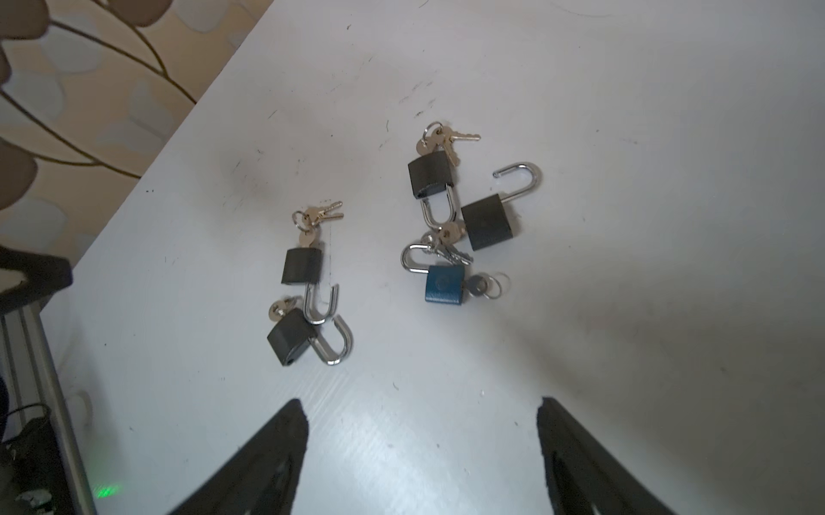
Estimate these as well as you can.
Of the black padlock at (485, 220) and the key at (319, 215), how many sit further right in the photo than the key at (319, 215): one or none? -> one
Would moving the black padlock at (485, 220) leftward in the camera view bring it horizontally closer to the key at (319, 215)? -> yes
